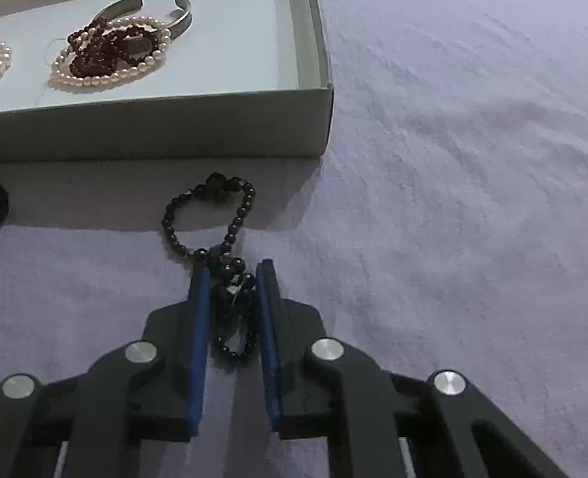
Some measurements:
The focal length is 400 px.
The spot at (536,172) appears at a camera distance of 0.160 m.
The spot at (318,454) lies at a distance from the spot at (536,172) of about 0.148 m.
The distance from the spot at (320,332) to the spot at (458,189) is 0.097 m.
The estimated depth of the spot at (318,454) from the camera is 0.105 m.
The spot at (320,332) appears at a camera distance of 0.091 m.
